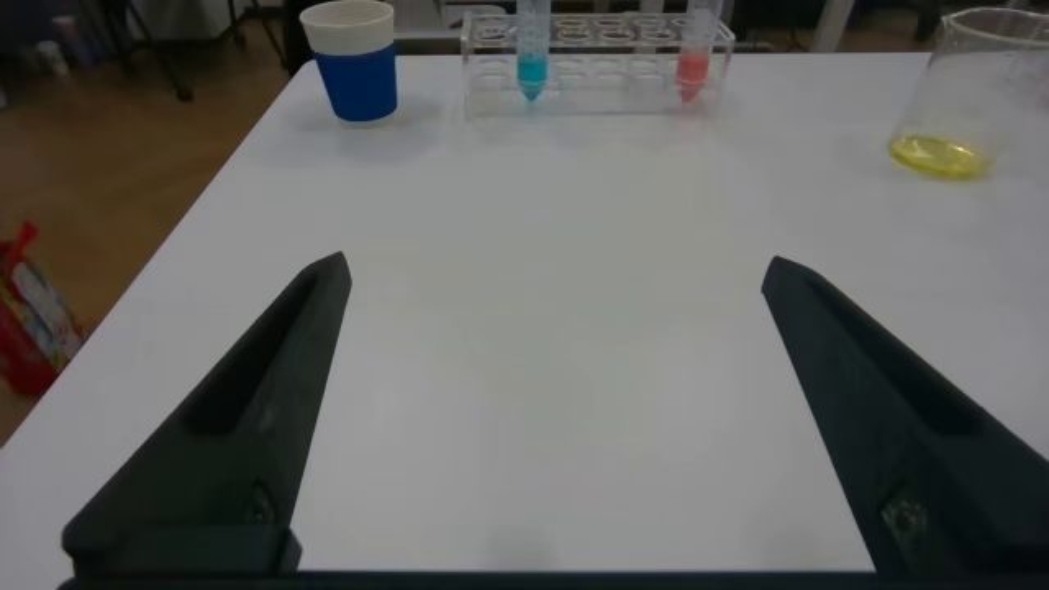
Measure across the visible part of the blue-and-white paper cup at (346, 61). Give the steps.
Physical span ≈ 6.3 cm
Opposite edges: (316, 62), (393, 60)
Apparent span = sqrt((393 - 316)^2 + (62 - 60)^2) = 77 px
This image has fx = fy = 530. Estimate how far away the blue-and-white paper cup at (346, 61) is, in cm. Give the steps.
Distance = focal length * physical span / apparent span = 530 * 6.3 / 77 = 43.4 cm
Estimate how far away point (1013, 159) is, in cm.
44.3
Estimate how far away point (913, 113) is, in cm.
41.6
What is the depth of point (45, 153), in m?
1.938
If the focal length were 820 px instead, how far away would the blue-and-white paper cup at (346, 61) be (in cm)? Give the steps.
Distance = focal length * physical span / apparent span = 820 * 6.3 / 77 = 67.1 cm
